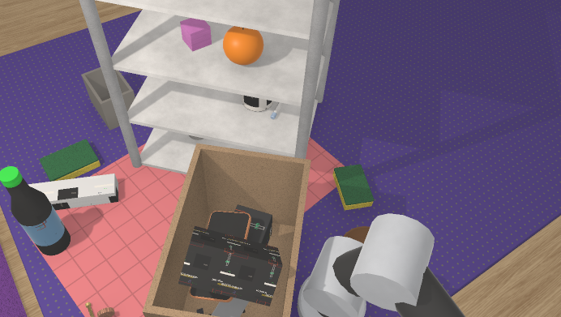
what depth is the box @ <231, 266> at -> 68.1 cm
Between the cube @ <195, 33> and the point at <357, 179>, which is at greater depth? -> the point at <357, 179>
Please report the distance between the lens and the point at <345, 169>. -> 106.7 cm
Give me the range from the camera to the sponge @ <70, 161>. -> 104.2 cm
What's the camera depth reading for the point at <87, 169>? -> 105.3 cm
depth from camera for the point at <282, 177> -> 86.9 cm
